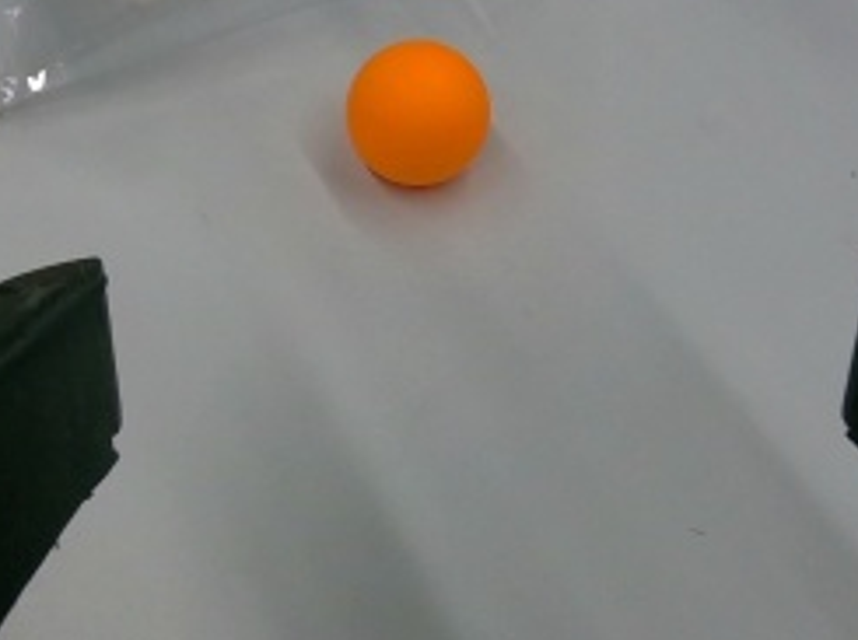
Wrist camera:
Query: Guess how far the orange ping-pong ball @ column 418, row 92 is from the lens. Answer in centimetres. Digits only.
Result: 19.8
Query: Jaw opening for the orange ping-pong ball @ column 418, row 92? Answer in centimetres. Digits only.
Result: 3.8
